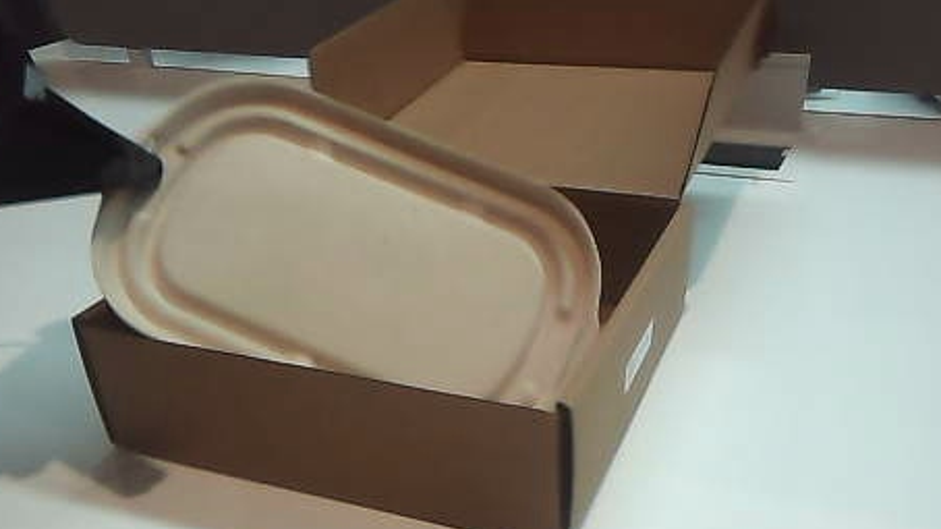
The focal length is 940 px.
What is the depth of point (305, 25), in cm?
87.1
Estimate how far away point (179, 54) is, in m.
0.956
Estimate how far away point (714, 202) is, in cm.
59.0
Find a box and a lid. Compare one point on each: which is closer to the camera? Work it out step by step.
Box: at (587, 81), depth ≈ 60.3 cm
Lid: at (307, 235), depth ≈ 38.3 cm
Comparison: 38.3 < 60.3
Closer to the camera: lid
